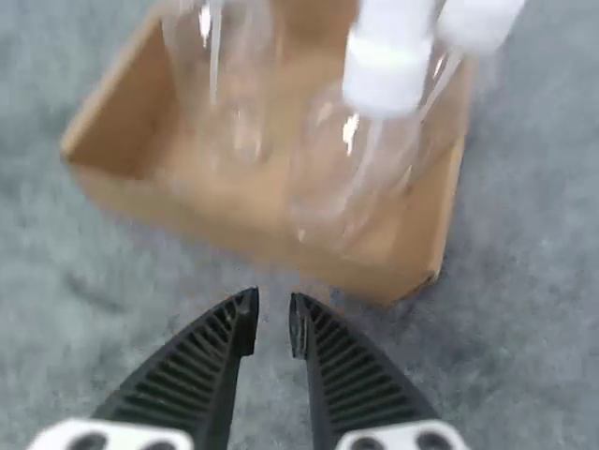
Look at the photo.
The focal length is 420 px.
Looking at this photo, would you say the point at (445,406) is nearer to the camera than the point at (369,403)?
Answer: No
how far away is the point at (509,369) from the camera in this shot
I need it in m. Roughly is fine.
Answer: It's 0.20m away.
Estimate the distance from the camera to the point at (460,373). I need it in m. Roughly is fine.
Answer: Maybe 0.19m.
